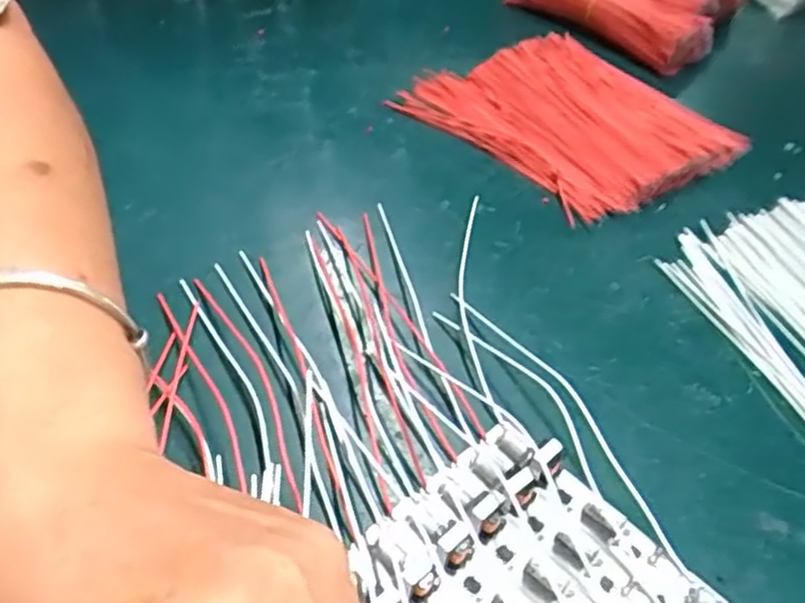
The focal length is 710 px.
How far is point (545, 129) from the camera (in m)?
0.410
